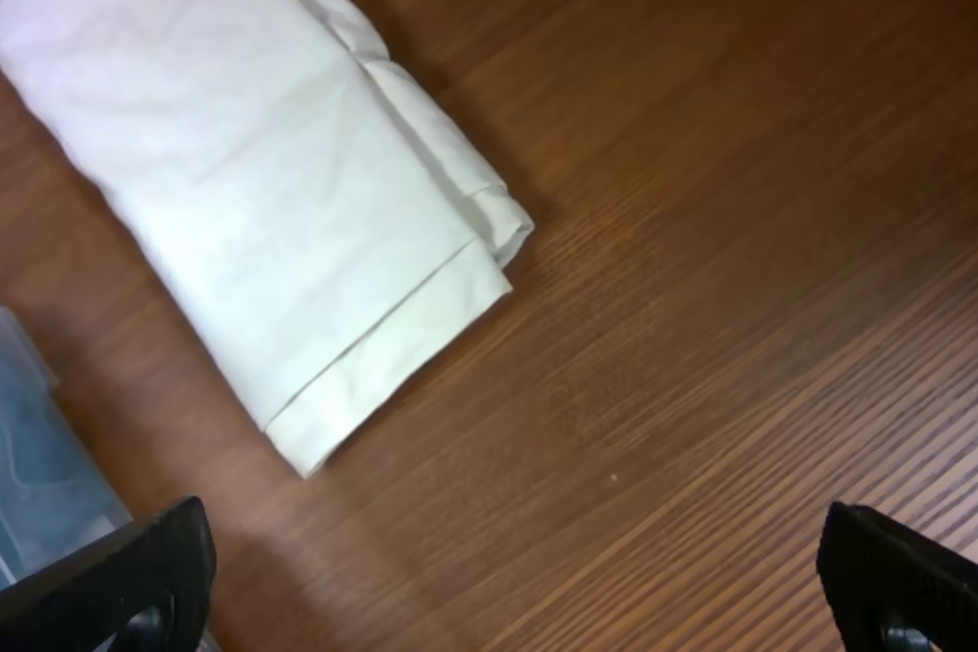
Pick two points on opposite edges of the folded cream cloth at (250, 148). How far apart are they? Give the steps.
True span: about 17.3 cm
Endpoints: (138, 241), (382, 40)
Apparent span = sqrt((382 - 138)^2 + (241 - 40)^2) = 316 px
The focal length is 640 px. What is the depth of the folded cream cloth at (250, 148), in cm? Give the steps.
Distance = focal length * true span / apparent span = 640 * 17.3 / 316 = 35.0 cm
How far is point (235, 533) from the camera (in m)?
0.35
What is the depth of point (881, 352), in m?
0.33
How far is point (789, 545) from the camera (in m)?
0.32
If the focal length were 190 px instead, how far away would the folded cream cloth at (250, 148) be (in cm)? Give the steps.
Distance = focal length * true span / apparent span = 190 * 17.3 / 316 = 10.4 cm
